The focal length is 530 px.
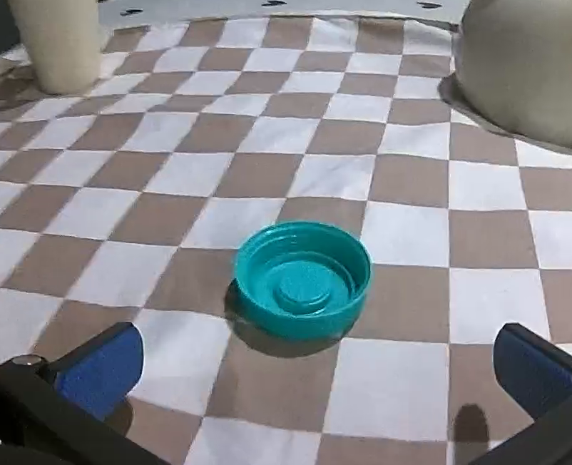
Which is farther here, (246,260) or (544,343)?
(246,260)

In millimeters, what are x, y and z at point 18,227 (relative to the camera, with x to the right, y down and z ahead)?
(-136, -1, 247)

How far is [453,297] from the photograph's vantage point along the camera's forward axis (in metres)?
0.194

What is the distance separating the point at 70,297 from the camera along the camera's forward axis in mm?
206

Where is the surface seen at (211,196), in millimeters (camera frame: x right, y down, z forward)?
(-36, -17, 257)

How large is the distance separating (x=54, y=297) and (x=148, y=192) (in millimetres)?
80

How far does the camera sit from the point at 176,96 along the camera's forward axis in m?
0.352

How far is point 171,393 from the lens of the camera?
16.8 cm

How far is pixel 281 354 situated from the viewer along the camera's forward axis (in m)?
0.179

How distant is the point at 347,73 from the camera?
0.360 m

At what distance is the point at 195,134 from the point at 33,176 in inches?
3.93

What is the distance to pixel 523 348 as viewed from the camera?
0.117 m

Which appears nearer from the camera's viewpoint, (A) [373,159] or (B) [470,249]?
(B) [470,249]

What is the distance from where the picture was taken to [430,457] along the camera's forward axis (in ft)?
0.469

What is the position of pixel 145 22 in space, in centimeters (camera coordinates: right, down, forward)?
(-14.2, -20.5, 48.5)

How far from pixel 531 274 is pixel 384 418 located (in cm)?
9.1

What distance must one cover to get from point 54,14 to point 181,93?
0.121m

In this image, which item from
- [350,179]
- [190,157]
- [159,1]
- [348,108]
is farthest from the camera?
[159,1]

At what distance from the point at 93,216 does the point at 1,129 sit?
161mm

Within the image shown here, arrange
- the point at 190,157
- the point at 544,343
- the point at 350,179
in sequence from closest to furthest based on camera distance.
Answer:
the point at 544,343 < the point at 350,179 < the point at 190,157

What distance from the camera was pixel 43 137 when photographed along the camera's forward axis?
0.326m

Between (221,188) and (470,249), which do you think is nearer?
(470,249)
